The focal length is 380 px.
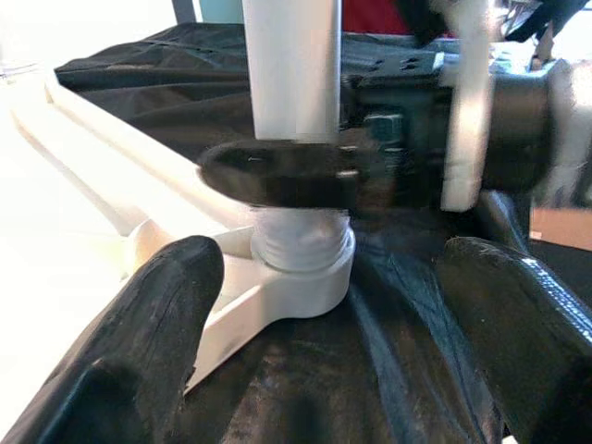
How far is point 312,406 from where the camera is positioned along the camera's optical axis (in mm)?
160

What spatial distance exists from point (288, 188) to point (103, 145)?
0.256 meters

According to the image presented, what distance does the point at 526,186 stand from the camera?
0.135 metres

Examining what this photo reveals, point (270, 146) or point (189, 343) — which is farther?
point (270, 146)

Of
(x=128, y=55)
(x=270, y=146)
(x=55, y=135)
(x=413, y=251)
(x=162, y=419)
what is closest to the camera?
(x=162, y=419)

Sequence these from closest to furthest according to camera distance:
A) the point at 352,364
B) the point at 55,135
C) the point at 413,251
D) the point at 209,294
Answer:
the point at 209,294 → the point at 352,364 → the point at 413,251 → the point at 55,135

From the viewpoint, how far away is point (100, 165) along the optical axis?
11.63 inches

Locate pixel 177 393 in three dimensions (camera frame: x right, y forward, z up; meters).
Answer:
(-0.024, 0.071, -0.033)

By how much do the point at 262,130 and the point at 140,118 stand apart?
296 millimetres

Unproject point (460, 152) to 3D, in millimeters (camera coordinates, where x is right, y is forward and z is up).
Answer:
(53, 126, 24)

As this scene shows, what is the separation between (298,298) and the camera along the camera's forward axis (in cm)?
18.8

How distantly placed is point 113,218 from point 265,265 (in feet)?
0.377

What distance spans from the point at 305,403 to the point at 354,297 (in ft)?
0.212

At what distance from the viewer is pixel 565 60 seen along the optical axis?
0.411 feet

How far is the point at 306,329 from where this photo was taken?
0.190 metres

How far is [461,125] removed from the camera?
0.123 metres

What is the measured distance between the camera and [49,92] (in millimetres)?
401

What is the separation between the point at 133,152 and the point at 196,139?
59mm

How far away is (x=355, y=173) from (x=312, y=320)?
3.64 inches

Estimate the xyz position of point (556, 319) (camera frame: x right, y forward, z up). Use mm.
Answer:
(43, 63, -16)

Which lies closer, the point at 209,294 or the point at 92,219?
the point at 209,294

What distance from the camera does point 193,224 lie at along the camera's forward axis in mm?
228

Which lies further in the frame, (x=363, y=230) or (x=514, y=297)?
(x=363, y=230)
